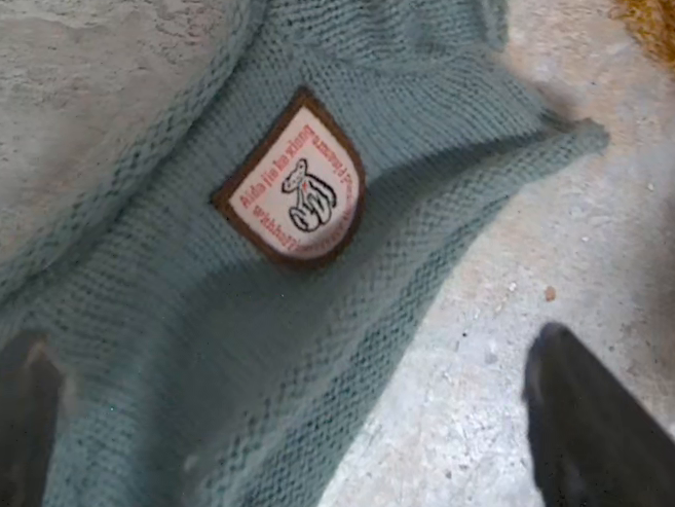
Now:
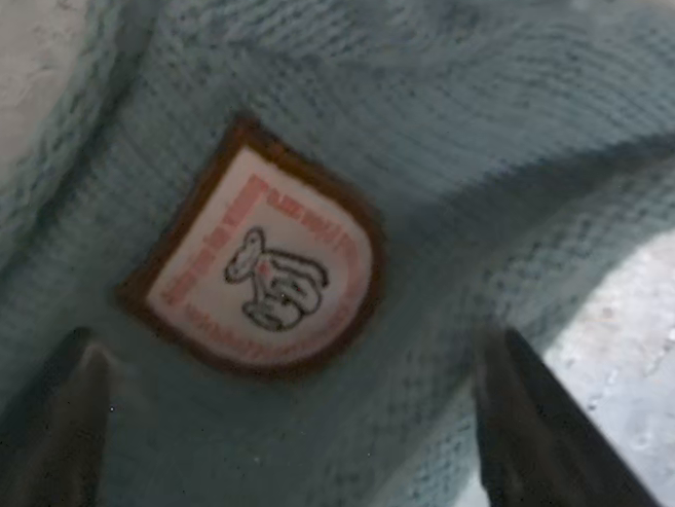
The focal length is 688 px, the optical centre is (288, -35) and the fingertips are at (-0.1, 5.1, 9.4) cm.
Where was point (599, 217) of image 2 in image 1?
[485, 173]
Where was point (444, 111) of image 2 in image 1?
[408, 104]
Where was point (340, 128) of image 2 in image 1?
[354, 105]
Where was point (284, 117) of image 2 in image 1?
[326, 92]
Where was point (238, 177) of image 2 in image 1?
[298, 124]
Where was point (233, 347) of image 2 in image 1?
[279, 238]
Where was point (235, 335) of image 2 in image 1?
[281, 230]
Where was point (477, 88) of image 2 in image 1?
[426, 93]
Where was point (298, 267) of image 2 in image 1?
[322, 190]
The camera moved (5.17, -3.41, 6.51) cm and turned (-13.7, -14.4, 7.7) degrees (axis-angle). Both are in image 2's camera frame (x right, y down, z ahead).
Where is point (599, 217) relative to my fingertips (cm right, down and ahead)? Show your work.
In image 1: (485, 173)
Lens distortion: small
Corrected for the turn = (485, 173) rotated by (13.7, 14.4, -7.7) degrees = (697, -26)
Shift in y = -26 - 217 = -243 px
Pixels from centre = -26 - (-35) = 9 px
Depth = (focal length · move down - pixels from centre · move ahead) / shift = (688 · (-3.41) - 9 · 6.51) / (-243) = (-2346.08 - 58.59) / (-243) = -2404.67 / (-243) = 9.9 cm
Right of the camera ≈ 4.5 cm
Down from the camera ≈ 3.4 cm
Offset = (right, down, depth) - fingertips = (4.5, 3.4, 9.9) - (-0.1, 5.1, 9.4) = (4.6, -1.7, 0.5) cm
Is that point where the fingertips would close? maybe
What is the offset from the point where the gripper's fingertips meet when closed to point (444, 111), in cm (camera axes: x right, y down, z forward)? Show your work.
In image 1: (408, 104)
Lens distortion: small
Corrected for the turn = (408, 104) rotated by (13.7, 14.4, -7.7) degrees = (603, -89)
Shift in y = -89 - 111 = -200 px
Pixels from centre = -89 - (-35) = -54 px
Depth = (focal length · move down - pixels from centre · move ahead) / shift = (688 · (-3.41) - (-54) · 6.51) / (-200) = (-2346.08 - (-351.54)) / (-200) = -1994.54 / (-200) = 10.0 cm
Right of the camera = (x - centre x) · depth / focal length = (444 - 288) · 10.0 / 688 = 2.3 cm
Down from the camera = (y - centre y) · depth / focal length = (111 - (-35)) · 10.0 / 688 = 2.1 cm
Offset = (right, down, depth) - fingertips = (2.3, 2.1, 10.0) - (-0.1, 5.1, 9.4) = (2.4, -3.0, 0.6) cm
Is that point where the fingertips would close? no
